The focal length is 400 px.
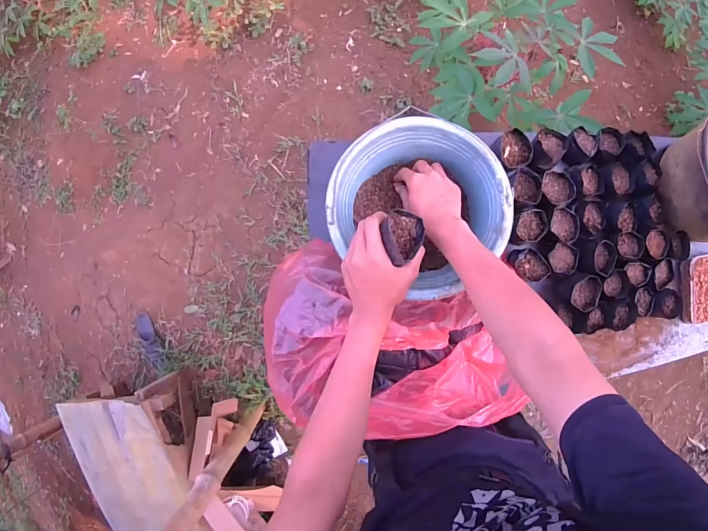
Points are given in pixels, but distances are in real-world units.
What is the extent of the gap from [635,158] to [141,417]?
1.536 m

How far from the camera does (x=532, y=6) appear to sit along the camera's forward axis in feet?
3.252

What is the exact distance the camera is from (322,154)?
2.295 feet

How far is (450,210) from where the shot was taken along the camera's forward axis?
54.2cm

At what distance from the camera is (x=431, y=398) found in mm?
585

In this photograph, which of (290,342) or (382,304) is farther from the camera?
(290,342)

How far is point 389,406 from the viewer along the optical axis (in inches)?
23.24

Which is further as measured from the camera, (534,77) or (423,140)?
(534,77)

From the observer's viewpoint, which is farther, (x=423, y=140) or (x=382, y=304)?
(x=423, y=140)

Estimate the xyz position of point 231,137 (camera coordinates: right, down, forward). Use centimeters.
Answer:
(-52.6, -53.2, 155.2)

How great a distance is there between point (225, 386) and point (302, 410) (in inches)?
43.02

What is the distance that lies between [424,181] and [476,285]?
0.600 ft

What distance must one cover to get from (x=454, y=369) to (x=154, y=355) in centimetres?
139.0

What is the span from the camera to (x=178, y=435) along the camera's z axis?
147.4 cm

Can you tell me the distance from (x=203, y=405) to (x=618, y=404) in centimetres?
159.7

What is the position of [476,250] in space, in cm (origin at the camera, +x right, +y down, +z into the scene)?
(14.8, -1.8, 46.1)

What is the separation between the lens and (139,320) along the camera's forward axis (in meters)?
1.553

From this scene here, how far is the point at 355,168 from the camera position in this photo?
0.561 metres

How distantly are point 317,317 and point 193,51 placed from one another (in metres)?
1.632

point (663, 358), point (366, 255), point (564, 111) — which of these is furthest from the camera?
point (564, 111)

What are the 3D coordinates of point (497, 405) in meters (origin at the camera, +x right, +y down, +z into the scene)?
(0.223, 0.227, 0.573)

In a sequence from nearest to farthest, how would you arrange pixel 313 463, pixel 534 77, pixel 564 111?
pixel 313 463 < pixel 564 111 < pixel 534 77

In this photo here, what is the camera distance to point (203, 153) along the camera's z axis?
1568 mm
